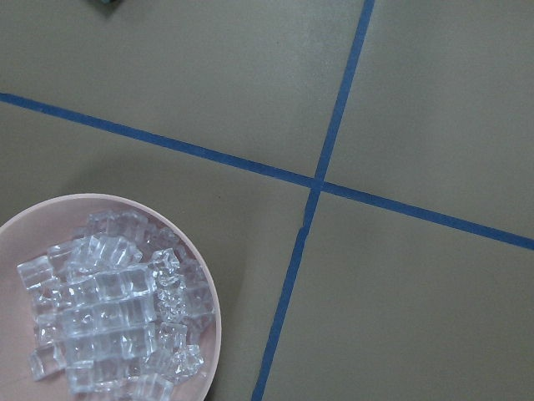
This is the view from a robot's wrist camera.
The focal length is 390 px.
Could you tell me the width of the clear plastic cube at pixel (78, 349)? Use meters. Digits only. 0.026
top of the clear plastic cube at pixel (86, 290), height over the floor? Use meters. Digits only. 0.061
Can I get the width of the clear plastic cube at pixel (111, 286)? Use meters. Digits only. 0.020
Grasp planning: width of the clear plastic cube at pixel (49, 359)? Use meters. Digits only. 0.030
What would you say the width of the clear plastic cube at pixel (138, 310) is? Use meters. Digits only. 0.026
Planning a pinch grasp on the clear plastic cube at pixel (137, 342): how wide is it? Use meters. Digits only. 0.027
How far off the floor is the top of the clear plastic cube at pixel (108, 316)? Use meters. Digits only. 0.059
